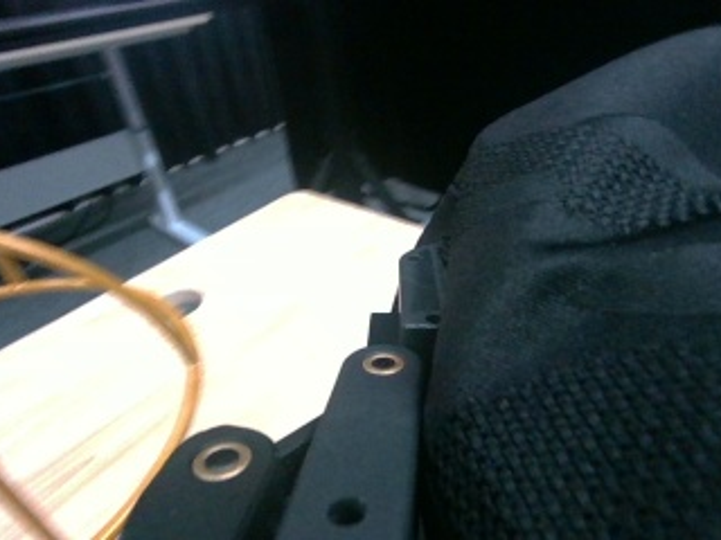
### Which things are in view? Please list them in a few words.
Black fabric item, black gripper parts, wooden tabletop, orange-yellow cable, background table, dark curtain

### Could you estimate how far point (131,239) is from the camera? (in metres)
about 1.899 m

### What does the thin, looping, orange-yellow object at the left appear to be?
It appears to be a cable or cord.

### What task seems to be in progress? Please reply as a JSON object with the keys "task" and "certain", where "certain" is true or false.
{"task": "handling a dark fabric item at a table", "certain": false}

